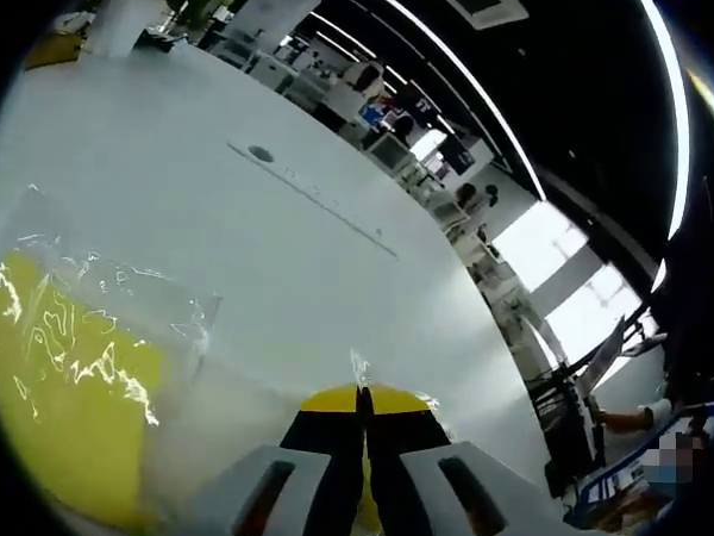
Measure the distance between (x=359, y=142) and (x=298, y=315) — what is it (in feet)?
9.439

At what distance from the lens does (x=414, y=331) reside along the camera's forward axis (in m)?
0.274

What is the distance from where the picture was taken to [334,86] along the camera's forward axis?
1.995m

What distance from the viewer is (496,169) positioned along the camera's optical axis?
18.423ft

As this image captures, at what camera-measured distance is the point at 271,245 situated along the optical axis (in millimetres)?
202

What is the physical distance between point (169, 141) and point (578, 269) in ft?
17.527

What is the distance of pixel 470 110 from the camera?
4.274m

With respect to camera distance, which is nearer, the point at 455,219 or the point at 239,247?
the point at 239,247

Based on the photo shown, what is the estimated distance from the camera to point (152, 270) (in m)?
0.109

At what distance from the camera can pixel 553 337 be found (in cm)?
316.7

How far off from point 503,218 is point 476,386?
5.816 m

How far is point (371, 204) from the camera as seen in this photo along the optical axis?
1.612 feet

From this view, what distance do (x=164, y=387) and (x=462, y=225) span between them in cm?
356.2

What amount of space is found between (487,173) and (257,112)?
6.932 metres

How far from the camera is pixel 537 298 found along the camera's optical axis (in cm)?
381.5

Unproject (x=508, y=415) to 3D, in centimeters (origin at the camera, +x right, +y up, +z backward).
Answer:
(24.7, -24.3, -30.5)

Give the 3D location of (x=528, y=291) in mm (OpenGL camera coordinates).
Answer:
(3301, -453, -4012)

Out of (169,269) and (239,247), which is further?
(239,247)

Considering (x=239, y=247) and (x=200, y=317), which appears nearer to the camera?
(x=200, y=317)

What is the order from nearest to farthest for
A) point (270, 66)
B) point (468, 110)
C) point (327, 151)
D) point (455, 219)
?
point (327, 151)
point (270, 66)
point (455, 219)
point (468, 110)

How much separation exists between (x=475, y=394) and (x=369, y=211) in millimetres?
346

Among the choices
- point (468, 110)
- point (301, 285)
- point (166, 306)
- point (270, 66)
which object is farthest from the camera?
point (468, 110)

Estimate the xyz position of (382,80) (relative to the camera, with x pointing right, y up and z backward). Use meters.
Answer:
(0.242, 1.865, -1.990)
